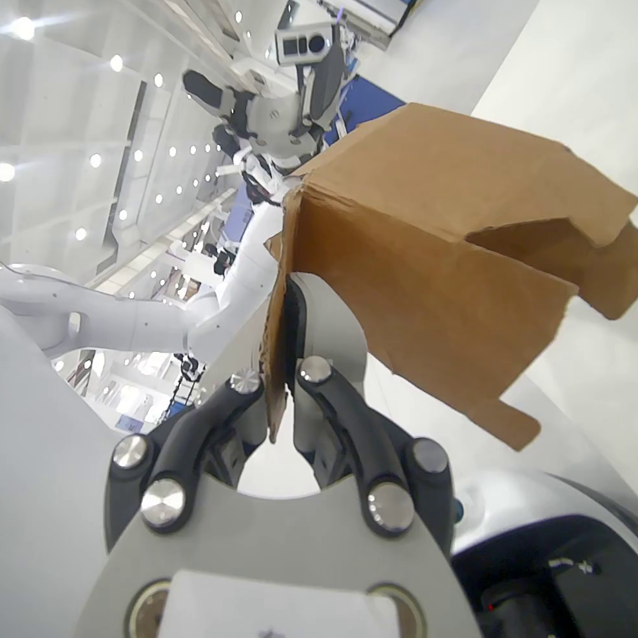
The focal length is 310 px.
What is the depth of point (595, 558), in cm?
42.1
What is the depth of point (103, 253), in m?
6.06
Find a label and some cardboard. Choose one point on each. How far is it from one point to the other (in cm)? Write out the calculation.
Label: pixel (208, 610), depth ≈ 4.4 cm
Cardboard: pixel (457, 234), depth ≈ 10.9 cm
Gap in the image plane ≈ 10.1 cm
Depth gap = 10.9 - 4.4 = 6.5 cm
Straight-line distance = sqrt(gap in the image plane^2 + depth gap^2) = sqrt(10.1^2 + 6.5^2) = 12.0 cm
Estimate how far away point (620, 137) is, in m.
0.29
